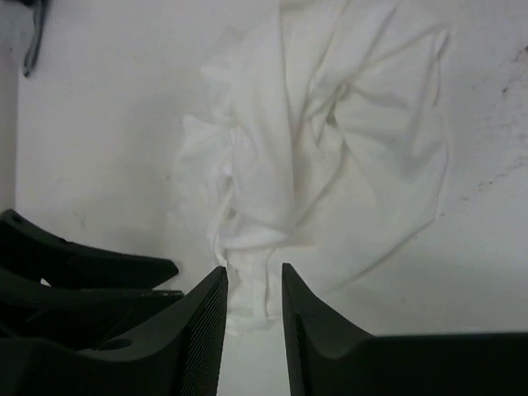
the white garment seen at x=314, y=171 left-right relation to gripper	Right
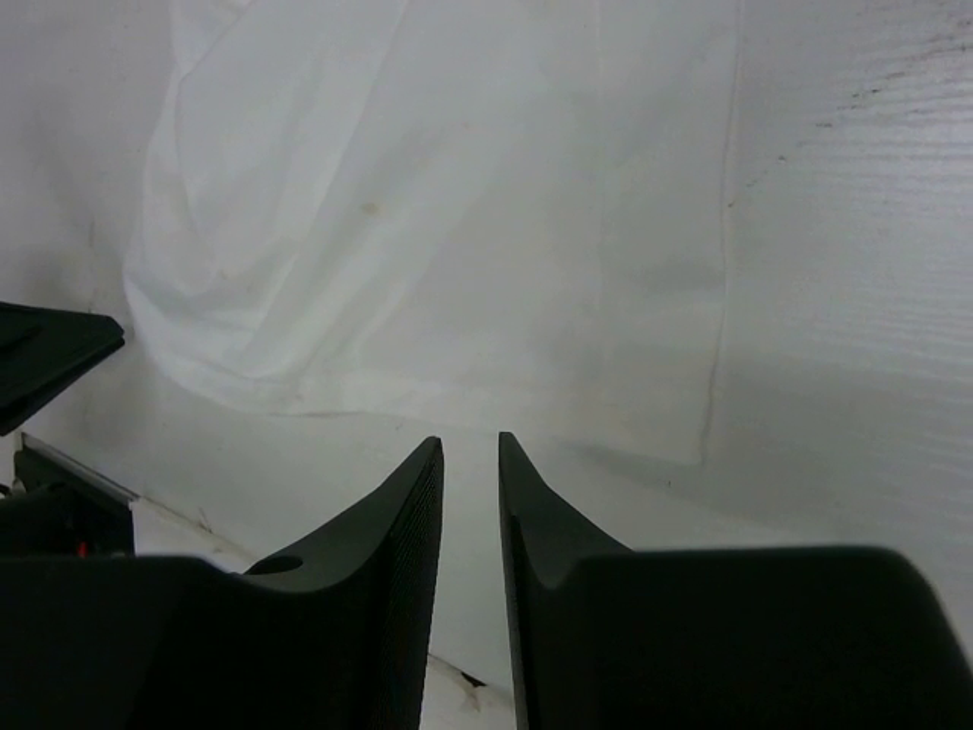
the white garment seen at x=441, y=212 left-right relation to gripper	Left
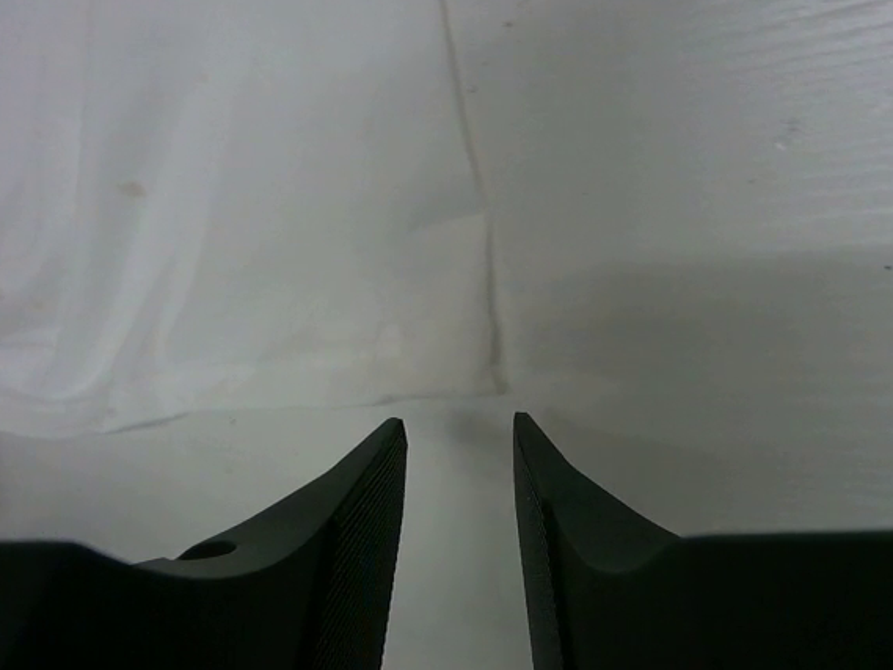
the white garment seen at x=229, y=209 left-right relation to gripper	Left
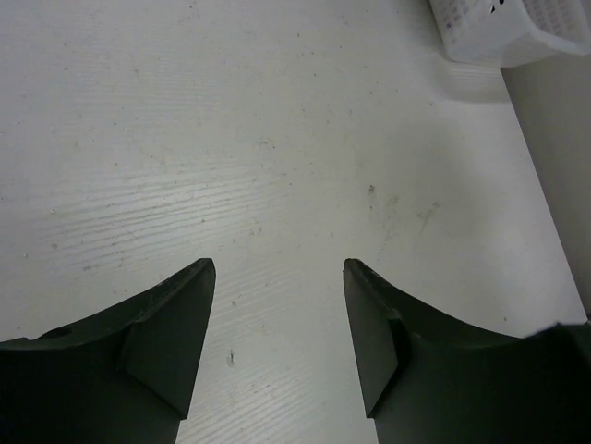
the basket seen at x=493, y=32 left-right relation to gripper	Right
